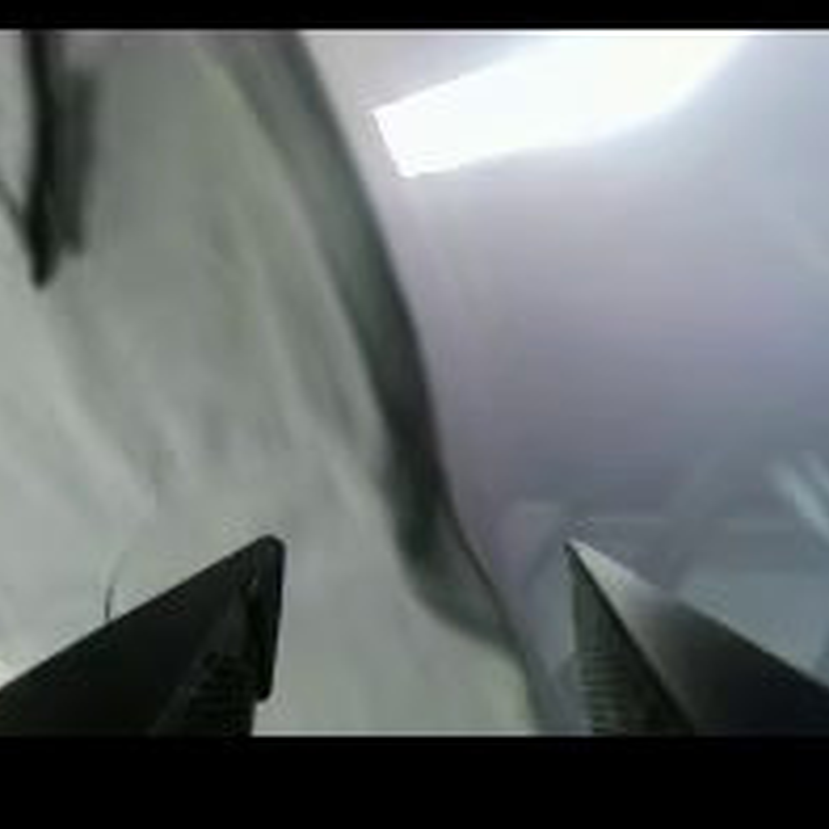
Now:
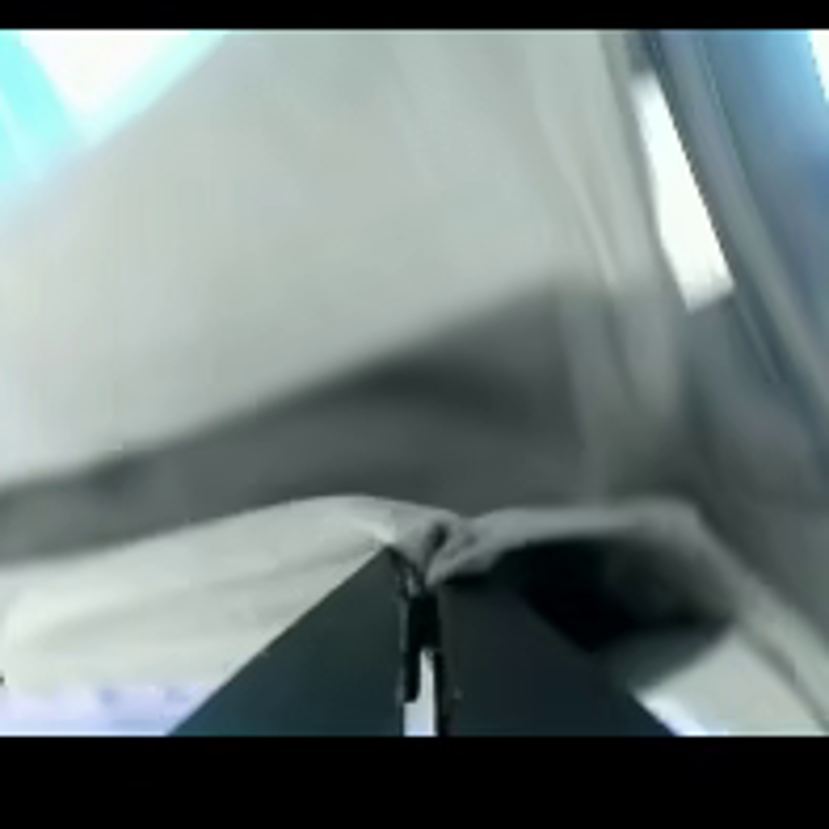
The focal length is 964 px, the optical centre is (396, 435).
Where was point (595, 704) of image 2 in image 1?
on the gripper
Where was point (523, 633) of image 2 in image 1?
on the gripper
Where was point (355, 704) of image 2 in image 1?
on the gripper
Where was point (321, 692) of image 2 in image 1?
on the gripper
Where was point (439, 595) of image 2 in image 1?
on the gripper
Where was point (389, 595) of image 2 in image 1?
on the gripper
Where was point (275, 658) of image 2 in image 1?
on the gripper
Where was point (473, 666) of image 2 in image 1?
on the gripper
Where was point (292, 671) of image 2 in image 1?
on the gripper
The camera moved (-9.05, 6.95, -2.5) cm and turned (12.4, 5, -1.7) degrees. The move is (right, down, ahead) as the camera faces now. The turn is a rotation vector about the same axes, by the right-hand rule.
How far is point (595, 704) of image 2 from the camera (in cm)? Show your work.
In image 1: it moves with the camera, so can't triangulate
Estimated depth ≈ 10.5 cm
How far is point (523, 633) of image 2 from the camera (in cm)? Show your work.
In image 1: it moves with the camera, so can't triangulate
Estimated depth ≈ 12.5 cm
